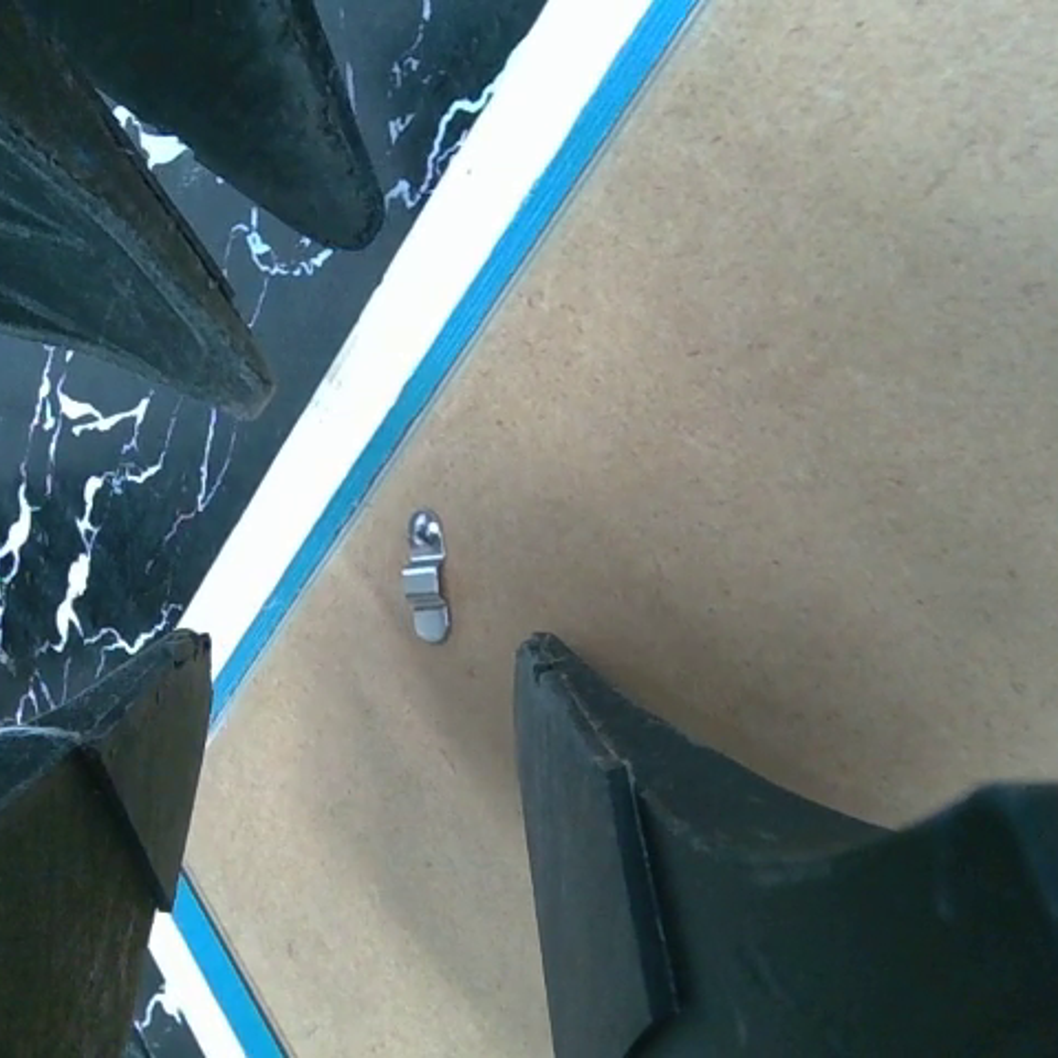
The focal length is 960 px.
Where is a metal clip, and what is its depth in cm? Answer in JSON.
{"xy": [426, 600], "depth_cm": 16.7}
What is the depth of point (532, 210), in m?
0.14
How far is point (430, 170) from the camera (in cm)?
17.1
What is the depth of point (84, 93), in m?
0.11
